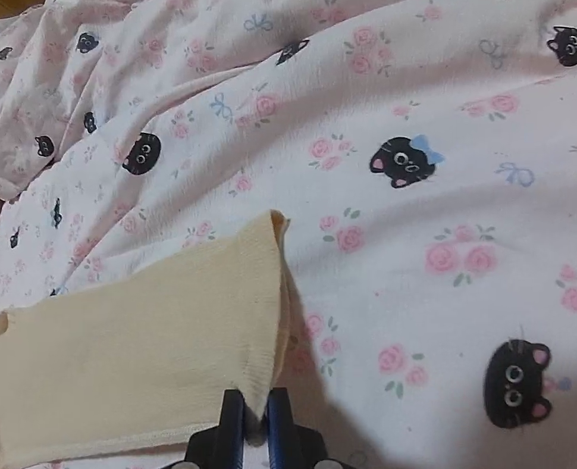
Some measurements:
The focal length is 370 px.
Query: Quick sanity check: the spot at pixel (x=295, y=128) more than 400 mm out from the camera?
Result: No.
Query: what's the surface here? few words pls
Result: White patterned fabric, like a bedsheet
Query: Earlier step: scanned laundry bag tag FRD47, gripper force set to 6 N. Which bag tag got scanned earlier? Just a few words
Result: FRD47
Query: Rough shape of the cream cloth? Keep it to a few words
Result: Roughly rectangular
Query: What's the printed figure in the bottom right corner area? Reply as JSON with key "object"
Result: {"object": "black cat head print"}
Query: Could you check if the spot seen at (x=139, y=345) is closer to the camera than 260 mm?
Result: Yes.
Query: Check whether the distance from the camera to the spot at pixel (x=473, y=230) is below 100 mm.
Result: No.
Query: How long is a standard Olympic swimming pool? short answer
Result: 50 metres
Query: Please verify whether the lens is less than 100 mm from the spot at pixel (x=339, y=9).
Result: No.
